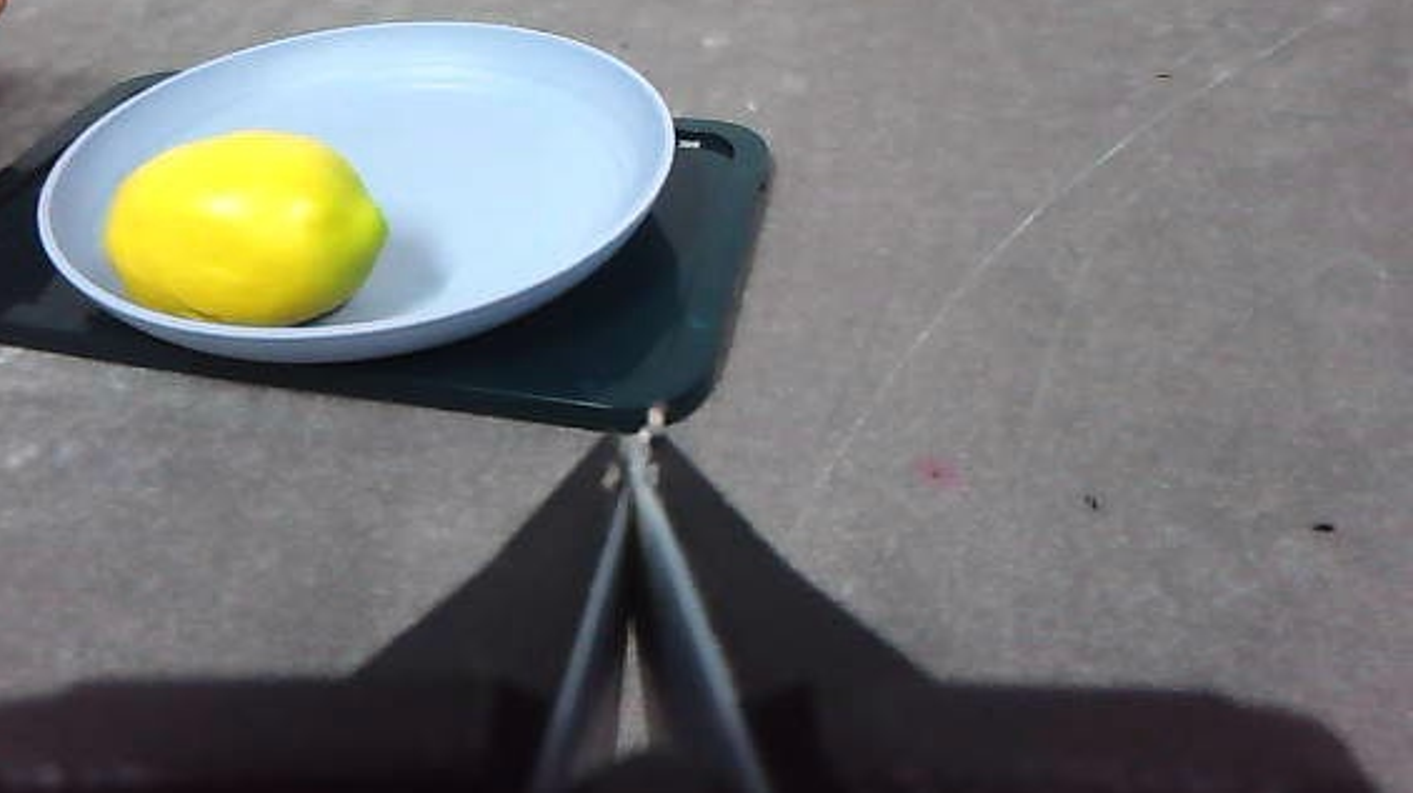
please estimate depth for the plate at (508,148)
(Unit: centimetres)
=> 40.5
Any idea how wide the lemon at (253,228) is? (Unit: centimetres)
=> 7.5
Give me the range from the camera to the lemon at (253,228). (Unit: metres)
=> 0.297
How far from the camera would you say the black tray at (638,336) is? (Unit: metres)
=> 0.327
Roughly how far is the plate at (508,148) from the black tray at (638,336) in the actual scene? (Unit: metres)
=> 0.110
